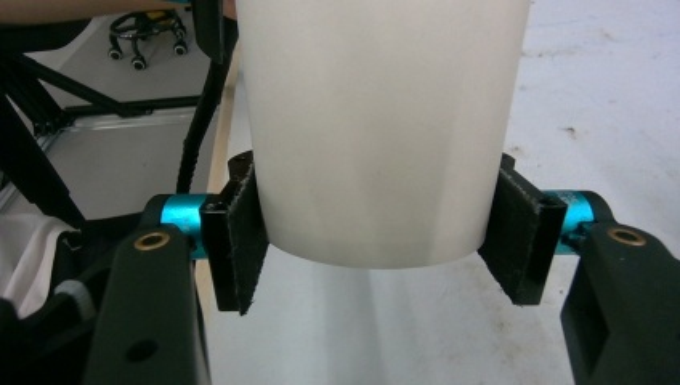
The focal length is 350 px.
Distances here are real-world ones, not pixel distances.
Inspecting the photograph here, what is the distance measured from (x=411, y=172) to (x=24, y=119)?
5.771 feet

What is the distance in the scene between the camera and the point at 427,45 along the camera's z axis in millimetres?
60

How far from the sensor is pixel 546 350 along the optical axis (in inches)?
6.26

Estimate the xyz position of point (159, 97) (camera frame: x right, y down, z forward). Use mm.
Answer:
(-778, -410, 1498)

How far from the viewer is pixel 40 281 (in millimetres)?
305

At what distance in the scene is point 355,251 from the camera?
75 millimetres

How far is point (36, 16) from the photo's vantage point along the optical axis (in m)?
0.317

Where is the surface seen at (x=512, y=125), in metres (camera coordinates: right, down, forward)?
(0.133, -0.051, 0.268)

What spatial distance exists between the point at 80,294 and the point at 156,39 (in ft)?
7.335

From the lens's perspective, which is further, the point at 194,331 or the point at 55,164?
the point at 55,164

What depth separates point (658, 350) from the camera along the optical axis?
0.048m

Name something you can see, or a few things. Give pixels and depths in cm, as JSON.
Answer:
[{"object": "cup", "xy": [377, 137], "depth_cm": 6.6}]

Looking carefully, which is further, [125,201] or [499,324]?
[125,201]

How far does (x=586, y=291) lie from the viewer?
0.069 m

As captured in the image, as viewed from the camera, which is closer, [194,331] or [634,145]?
[194,331]

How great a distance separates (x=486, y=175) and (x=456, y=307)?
0.119 metres

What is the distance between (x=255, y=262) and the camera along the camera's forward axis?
0.293 ft
